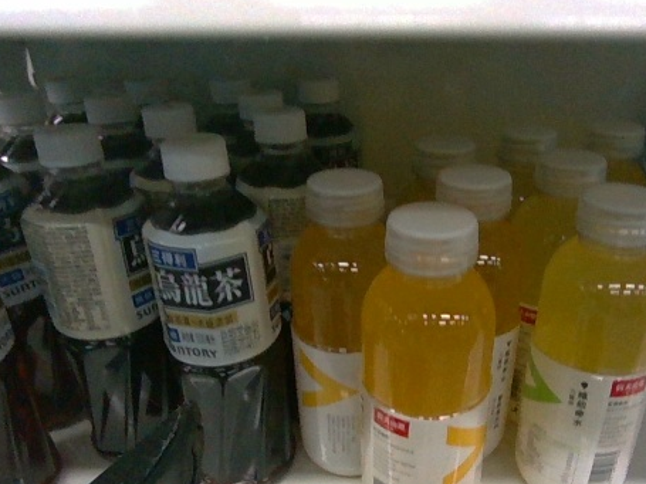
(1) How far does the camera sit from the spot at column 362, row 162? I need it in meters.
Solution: 0.486 m.
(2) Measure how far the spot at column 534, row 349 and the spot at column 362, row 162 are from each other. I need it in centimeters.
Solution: 24.5 cm.
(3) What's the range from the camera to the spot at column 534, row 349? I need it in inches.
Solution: 11.4 in.
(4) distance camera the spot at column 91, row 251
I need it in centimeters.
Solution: 30.2 cm.
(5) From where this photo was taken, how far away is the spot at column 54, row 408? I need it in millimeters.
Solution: 391 mm.
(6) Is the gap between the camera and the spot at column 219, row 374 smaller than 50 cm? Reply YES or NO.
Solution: YES.
